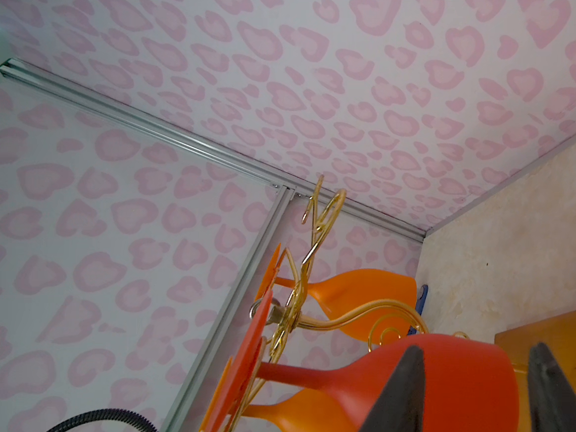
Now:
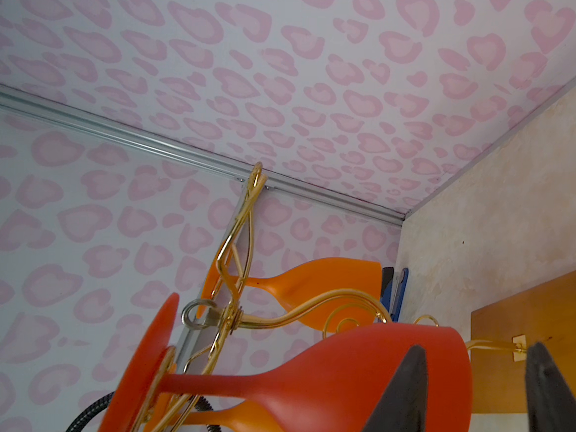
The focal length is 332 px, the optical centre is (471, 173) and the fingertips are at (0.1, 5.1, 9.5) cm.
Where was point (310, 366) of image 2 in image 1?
[373, 368]
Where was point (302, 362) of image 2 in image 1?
[366, 364]
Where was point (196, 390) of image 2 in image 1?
[284, 379]
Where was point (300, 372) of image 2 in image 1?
[364, 372]
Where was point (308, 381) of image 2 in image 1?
[371, 381]
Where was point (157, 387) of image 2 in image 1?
[257, 372]
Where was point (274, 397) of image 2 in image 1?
[345, 392]
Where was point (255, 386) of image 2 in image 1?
[329, 381]
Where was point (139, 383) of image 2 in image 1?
[247, 366]
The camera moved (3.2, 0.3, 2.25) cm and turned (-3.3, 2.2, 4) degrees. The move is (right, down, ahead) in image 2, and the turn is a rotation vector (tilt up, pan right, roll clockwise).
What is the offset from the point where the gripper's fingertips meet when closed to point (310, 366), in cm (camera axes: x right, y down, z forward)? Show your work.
Same point in image 1: (373, 368)
Lens distortion: small
With the camera's turn undone = (373, 368) rotated by (3.3, -2.2, -4) degrees = (375, 352)
Shift in x = 375 - 310 = 65 px
Pixels from centre = 375 - 471 = -96 px
Depth = (focal length * move right - pixels from centre * move ahead) / shift = (332 * 3.2 - (-96) * 2.25) / 65 = (1062.4 - (-216)) / 65 = 1278.4 / 65 = 19.7 cm
Right of the camera ~ -9.6 cm
Down from the camera ~ 10.7 cm
From the fingertips = (right, down, depth) - fingertips = (-9.6, 10.7, 19.7) - (0.1, 5.1, 9.5) = (-9.7, 5.6, 10.2) cm
Between the fingers? no
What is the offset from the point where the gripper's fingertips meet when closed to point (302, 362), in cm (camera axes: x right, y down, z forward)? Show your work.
Same point in image 1: (366, 364)
Lens distortion: small
With the camera's turn undone = (366, 364) rotated by (3.3, -2.2, -4) degrees = (368, 349)
Shift in x = 368 - 302 = 66 px
Pixels from centre = 368 - 471 = -103 px
Depth = (focal length * move right - pixels from centre * move ahead) / shift = (332 * 3.2 - (-103) * 2.25) / 66 = (1062.4 - (-231.75)) / 66 = 1294.15 / 66 = 19.6 cm
Right of the camera ~ -10.1 cm
Down from the camera ~ 10.5 cm
From the fingertips = (right, down, depth) - fingertips = (-10.1, 10.5, 19.6) - (0.1, 5.1, 9.5) = (-10.2, 5.4, 10.1) cm
Between the fingers? no
